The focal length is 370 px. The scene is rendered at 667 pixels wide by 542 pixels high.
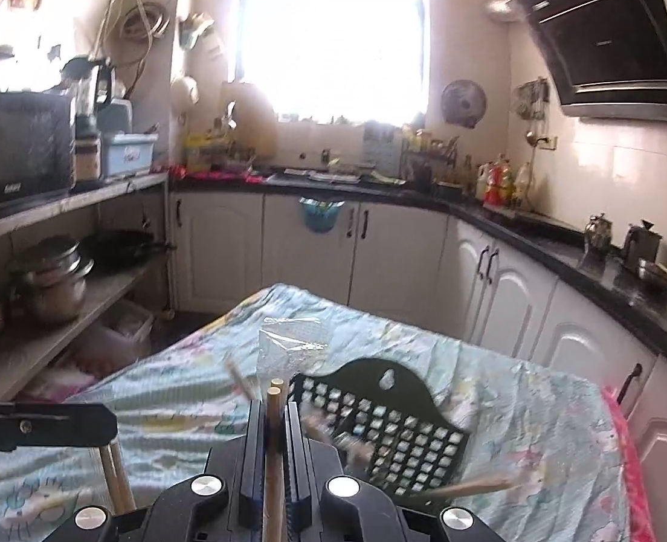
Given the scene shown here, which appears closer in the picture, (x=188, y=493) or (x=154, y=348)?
(x=188, y=493)

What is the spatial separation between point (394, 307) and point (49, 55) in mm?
1882

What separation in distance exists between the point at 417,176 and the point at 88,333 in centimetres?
177.4

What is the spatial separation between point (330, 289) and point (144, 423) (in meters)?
1.343

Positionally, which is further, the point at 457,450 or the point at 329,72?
the point at 329,72

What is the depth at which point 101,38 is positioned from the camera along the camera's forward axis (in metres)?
1.237

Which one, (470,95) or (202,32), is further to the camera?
(470,95)

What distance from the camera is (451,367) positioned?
59.7 centimetres

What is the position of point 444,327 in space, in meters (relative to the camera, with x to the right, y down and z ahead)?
(0.505, 0.240, 1.606)

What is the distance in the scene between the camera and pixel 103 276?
1.193 m

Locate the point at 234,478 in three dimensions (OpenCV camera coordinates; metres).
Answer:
(-0.023, 0.050, 0.078)

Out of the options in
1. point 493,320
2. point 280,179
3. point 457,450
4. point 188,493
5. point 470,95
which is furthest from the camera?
point 470,95

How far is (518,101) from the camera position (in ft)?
6.114

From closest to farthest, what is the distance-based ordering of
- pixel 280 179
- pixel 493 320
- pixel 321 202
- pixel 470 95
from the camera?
1. pixel 493 320
2. pixel 321 202
3. pixel 280 179
4. pixel 470 95

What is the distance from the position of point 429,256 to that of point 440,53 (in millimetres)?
1285

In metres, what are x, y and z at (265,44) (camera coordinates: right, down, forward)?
(-0.338, -1.367, 1.896)

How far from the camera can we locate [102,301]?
3.337 ft

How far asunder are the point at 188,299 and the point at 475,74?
6.871 ft

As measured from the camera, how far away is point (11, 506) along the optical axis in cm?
21.0

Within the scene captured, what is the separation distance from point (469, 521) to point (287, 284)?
1640mm

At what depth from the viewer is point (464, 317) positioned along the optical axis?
4.635 feet

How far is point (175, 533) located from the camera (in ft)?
0.175

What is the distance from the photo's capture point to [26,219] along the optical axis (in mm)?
611
